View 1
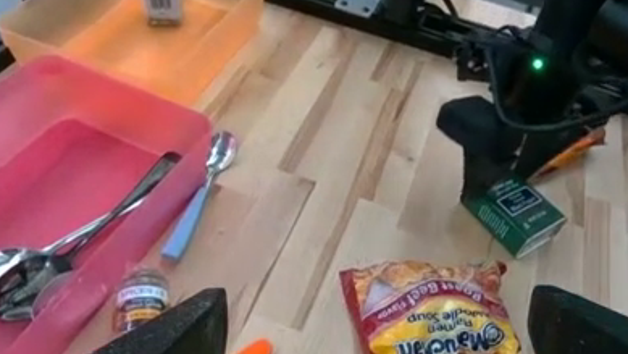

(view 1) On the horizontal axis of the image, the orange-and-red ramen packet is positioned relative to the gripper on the right.
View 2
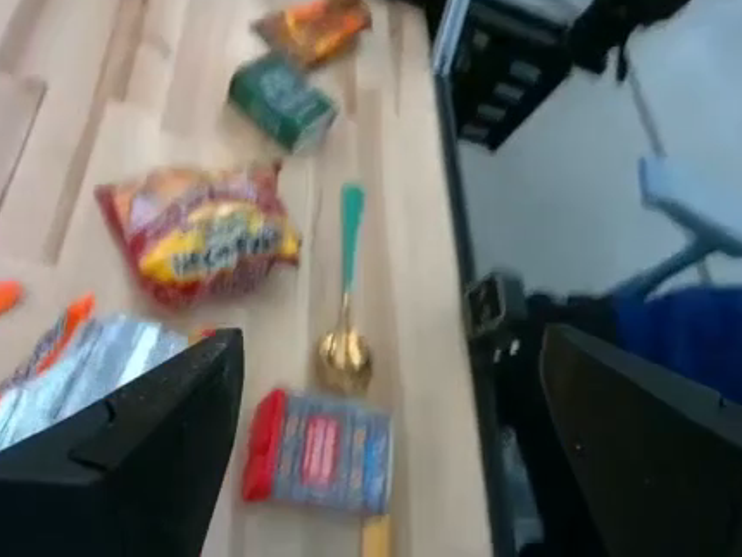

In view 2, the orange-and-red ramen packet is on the left.
